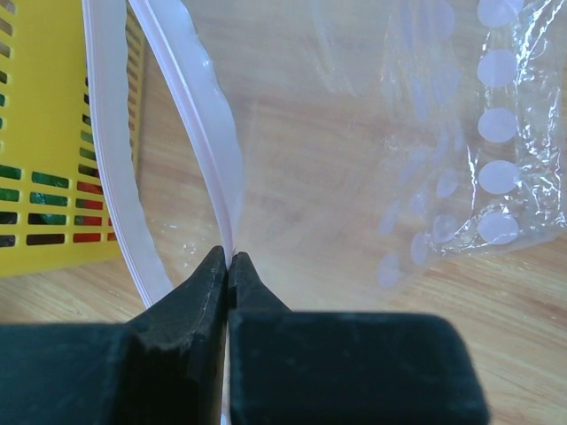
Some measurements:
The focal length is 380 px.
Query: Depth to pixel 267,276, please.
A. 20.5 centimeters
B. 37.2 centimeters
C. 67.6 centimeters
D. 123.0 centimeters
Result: B.
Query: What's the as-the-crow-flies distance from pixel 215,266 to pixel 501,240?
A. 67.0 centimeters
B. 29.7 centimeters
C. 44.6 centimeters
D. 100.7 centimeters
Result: B.
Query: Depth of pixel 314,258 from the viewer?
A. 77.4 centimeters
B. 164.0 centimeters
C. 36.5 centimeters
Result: C.
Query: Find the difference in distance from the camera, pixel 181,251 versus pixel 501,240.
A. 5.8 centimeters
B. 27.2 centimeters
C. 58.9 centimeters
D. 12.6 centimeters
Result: A.
